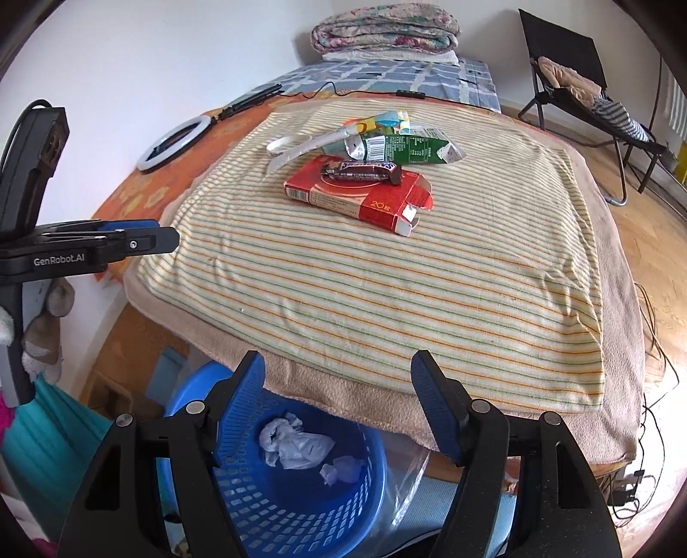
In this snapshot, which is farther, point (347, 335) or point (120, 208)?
point (120, 208)

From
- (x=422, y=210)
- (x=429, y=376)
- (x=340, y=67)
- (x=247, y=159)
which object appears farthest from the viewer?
(x=340, y=67)

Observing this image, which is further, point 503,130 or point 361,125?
point 503,130

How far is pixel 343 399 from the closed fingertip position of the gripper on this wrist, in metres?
0.068

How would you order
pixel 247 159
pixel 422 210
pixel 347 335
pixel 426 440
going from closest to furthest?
pixel 426 440, pixel 347 335, pixel 422 210, pixel 247 159

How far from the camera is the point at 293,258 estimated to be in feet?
0.814

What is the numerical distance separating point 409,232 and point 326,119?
1.008 feet

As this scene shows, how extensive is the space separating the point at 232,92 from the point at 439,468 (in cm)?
137.3

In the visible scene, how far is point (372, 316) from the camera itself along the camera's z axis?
0.205 m

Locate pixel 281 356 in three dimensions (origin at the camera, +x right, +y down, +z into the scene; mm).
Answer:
(-44, 56, 201)

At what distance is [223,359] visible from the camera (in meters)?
0.210

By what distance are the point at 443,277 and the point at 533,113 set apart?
171.5cm

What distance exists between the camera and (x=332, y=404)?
0.584ft

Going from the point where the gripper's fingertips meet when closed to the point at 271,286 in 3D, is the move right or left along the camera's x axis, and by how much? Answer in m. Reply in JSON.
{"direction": "left", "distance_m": 0.061}

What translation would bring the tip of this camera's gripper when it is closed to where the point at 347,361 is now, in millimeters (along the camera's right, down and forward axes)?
(6, 20, 59)

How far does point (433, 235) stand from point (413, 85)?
678mm

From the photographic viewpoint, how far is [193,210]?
31.7 cm

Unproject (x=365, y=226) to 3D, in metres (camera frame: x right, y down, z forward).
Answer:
(0.027, -0.057, 0.252)

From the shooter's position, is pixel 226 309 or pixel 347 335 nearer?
pixel 347 335

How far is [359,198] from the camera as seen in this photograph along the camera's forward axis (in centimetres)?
24.9

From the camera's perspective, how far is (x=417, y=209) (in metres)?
0.257

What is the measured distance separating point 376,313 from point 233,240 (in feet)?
0.581

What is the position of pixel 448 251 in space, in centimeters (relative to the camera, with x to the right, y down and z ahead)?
(10.0, -3.0, 22.3)

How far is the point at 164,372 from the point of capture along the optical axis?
528mm

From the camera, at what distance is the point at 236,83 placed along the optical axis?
81.5 centimetres

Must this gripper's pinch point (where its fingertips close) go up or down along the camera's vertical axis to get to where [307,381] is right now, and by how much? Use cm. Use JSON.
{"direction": "down", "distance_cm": 3.6}

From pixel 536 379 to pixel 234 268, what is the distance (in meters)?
0.294
